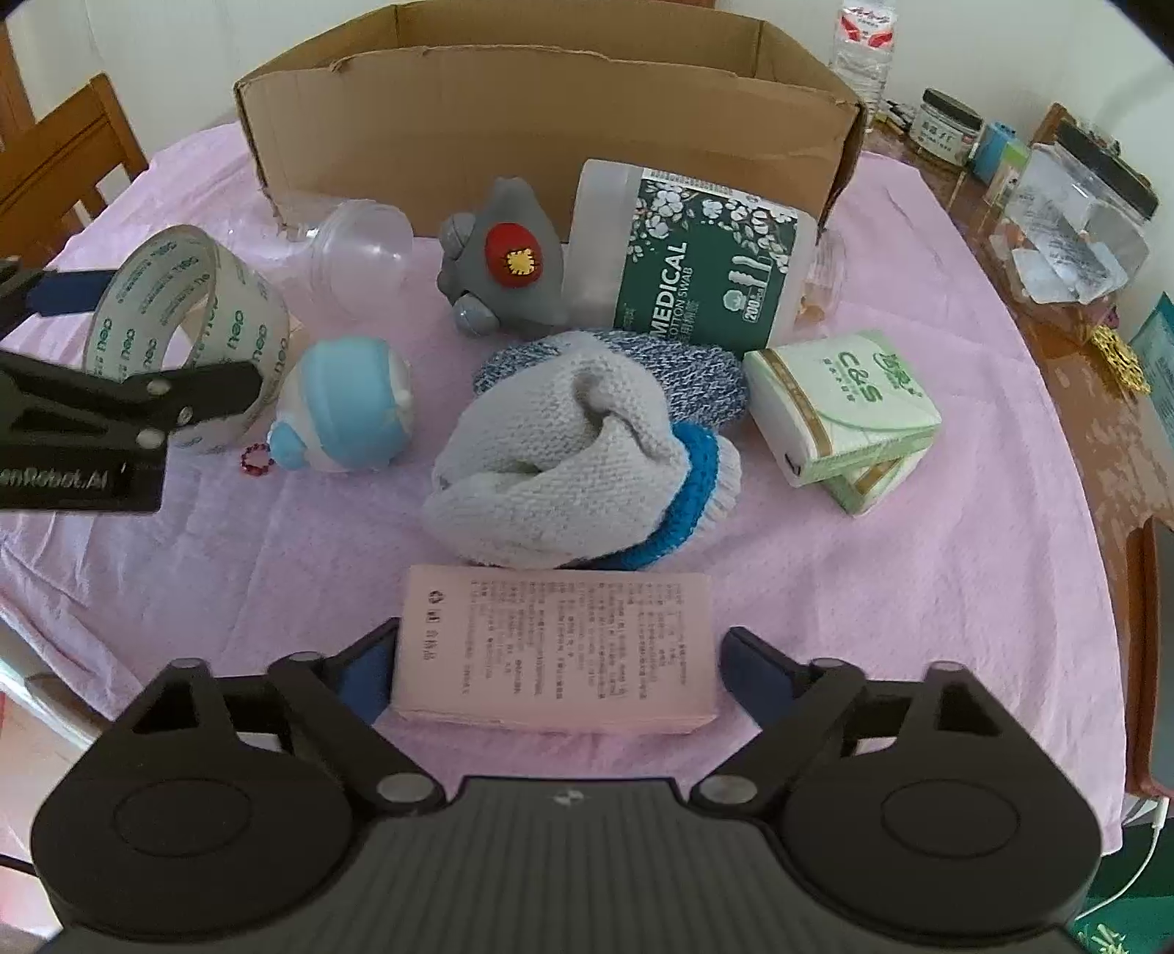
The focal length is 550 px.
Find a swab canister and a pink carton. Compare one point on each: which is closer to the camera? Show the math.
Swab canister: pixel (698, 257), depth ≈ 16.5 cm
Pink carton: pixel (558, 646), depth ≈ 11.8 cm
Depths: 11.8 < 16.5
Answer: pink carton
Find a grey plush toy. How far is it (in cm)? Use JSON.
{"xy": [507, 265], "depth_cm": 15.2}
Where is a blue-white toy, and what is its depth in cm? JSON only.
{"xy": [353, 412], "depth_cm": 15.4}
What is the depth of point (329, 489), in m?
0.179
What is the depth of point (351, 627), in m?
0.155
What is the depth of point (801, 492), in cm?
18.4
